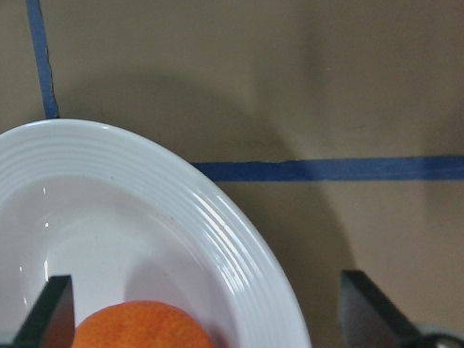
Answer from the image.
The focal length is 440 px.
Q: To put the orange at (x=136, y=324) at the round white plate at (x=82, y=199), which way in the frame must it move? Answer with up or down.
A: up
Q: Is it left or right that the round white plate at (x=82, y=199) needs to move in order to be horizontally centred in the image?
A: right
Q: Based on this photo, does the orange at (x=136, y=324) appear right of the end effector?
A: no
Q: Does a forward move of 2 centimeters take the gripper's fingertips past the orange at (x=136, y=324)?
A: no
